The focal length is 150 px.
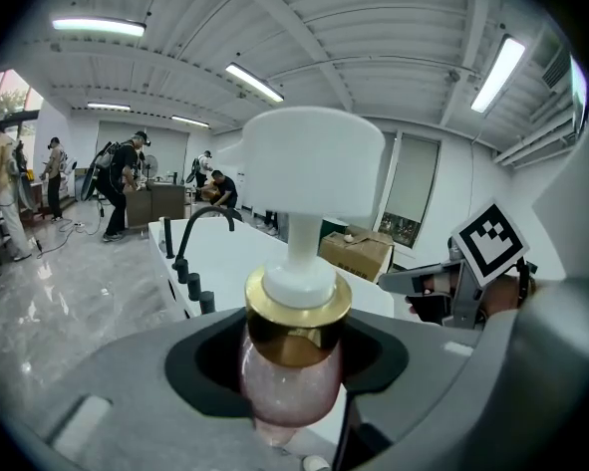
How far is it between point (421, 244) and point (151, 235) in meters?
3.738

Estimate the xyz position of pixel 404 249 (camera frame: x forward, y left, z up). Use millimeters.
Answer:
(2604, -2141, -273)

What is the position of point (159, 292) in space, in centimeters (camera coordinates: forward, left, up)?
(96.9, 113.9, -49.1)

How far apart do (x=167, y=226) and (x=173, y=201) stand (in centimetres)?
177.7

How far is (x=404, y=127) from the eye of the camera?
2216 millimetres

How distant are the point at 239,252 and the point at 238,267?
166 millimetres

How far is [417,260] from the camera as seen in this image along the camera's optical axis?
8.113 feet

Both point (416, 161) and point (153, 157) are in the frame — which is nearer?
point (416, 161)

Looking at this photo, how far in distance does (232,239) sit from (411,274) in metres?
0.987

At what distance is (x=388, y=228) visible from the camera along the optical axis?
111.17 inches

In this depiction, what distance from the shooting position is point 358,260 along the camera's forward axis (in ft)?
5.397

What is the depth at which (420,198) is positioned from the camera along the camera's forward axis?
2.415 m

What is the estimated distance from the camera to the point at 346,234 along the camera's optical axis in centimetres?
245.3

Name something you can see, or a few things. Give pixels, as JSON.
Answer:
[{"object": "pump bottle", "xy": [291, 389]}]

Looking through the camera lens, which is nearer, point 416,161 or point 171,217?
point 171,217

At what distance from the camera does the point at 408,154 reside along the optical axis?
2.394 metres

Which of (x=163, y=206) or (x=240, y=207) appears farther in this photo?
(x=240, y=207)

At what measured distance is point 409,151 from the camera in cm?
237.0
